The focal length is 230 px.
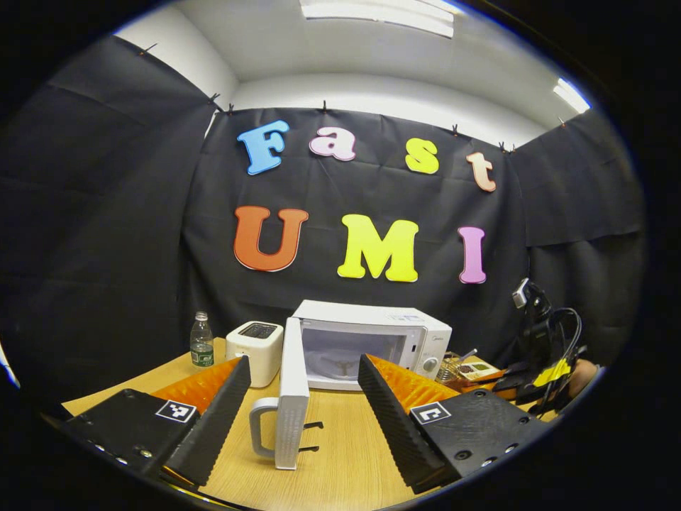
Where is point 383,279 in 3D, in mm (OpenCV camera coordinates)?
(175, 112, 893)

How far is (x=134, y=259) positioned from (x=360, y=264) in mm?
860

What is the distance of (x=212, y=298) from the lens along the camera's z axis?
0.781 m

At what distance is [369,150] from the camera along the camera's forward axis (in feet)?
3.204

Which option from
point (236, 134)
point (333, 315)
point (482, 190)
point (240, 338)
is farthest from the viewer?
point (482, 190)

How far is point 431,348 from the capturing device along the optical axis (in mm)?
473

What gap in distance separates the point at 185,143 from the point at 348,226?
0.828 meters

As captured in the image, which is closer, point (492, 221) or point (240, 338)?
point (240, 338)

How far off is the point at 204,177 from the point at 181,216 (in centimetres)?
21.8

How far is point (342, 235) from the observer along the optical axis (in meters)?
0.900

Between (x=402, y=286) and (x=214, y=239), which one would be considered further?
(x=402, y=286)

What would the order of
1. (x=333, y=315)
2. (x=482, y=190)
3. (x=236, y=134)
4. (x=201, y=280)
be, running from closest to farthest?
1. (x=333, y=315)
2. (x=201, y=280)
3. (x=236, y=134)
4. (x=482, y=190)

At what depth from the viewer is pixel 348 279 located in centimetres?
88.1

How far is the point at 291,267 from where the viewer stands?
853 mm

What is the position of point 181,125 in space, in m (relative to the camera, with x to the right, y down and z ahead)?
(-0.657, -0.646, 0.622)

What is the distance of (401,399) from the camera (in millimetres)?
83

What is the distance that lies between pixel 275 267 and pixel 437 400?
0.821 meters

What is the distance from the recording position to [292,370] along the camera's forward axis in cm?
22.0

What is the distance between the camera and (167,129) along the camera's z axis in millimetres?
564

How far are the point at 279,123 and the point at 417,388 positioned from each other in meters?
1.226

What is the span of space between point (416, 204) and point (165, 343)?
4.183ft

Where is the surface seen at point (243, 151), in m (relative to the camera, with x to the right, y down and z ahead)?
(-0.439, -0.561, 0.878)

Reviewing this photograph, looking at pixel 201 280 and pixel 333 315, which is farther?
pixel 201 280
